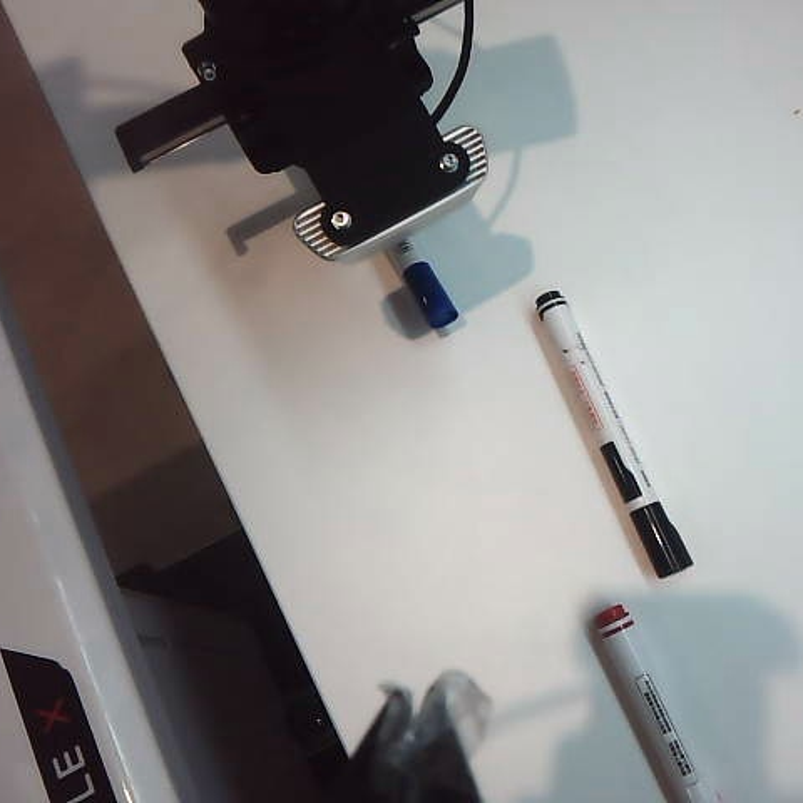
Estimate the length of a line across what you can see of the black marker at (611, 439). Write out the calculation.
Physical size ≈ 14.6 cm
Endpoints: (541, 294), (676, 571)
Size in the image = √((676 − 541)² + (571 − 294)²) = 308 px
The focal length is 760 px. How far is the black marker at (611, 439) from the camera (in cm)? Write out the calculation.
Distance from the camera = focal length × physical size / size in the image = 760 × 14.6 / 308 = 36.0 cm
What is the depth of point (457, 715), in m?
0.335
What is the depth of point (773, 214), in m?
0.390
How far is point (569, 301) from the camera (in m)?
0.386
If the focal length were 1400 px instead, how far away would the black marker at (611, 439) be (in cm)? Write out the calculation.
Distance from the camera = focal length × physical size / size in the image = 1400 × 14.6 / 308 = 66.4 cm
